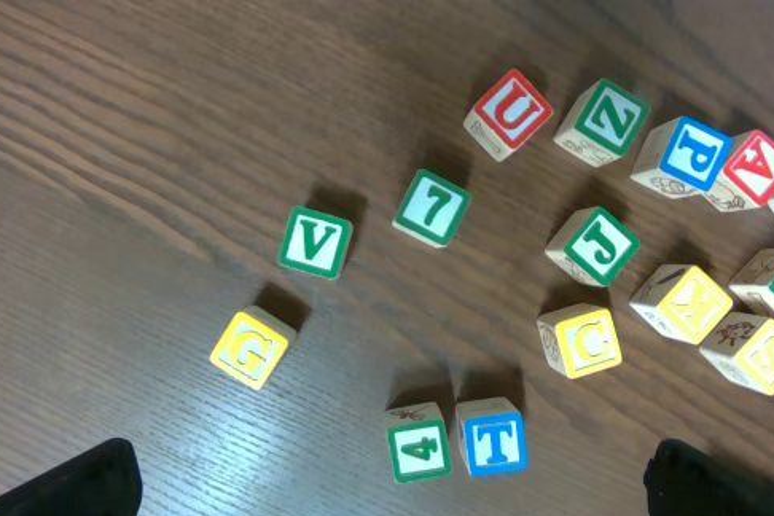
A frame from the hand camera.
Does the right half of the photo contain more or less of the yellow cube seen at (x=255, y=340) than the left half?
Less
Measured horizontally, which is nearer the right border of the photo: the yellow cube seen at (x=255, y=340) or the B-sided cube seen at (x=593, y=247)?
The B-sided cube
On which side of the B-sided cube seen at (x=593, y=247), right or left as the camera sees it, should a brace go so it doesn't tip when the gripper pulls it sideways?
Left
